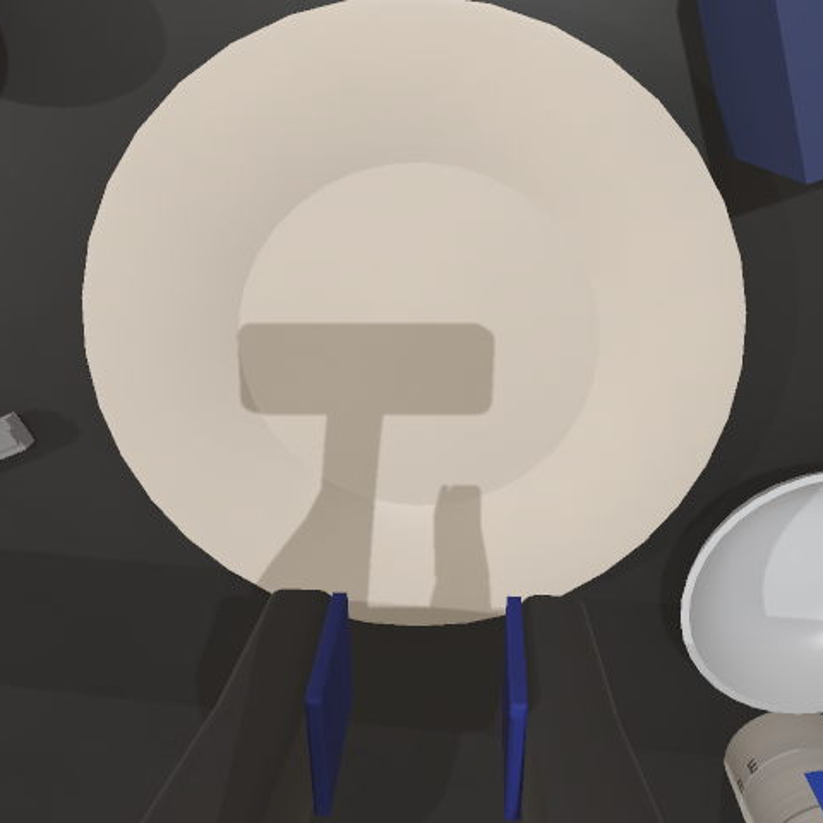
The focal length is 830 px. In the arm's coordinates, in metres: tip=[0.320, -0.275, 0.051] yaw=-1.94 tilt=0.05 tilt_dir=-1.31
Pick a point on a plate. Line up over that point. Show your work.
Plate: pixel (414, 309)
Going straight down, the gripper lands at: (435, 342)
Gap right in the picture ≈ -0.007 m
Gap up in the picture ≈ 0.011 m
Picture right, in the arm's axes = (cos(yaw), sin(yaw)) = (cos(-1.94), sin(-1.94)) = (-0.361, -0.933)
Picture up, in the arm's axes = (-sin(yaw), cos(yaw)) = (0.933, -0.361)
Move = gap right · picture right + gap up · picture up = -0.007 · (-0.361, -0.933) + 0.011 · (0.933, -0.361) = (0.013, 0.003) m
New position = tip + move = (0.320, -0.275) + (0.013, 0.003) = (0.333, -0.272) m
Length of the move = √(0.013² + 0.003²) = 0.013 m
Already lined up (within 0.02 m)? 0.013 < 0.02, so yes
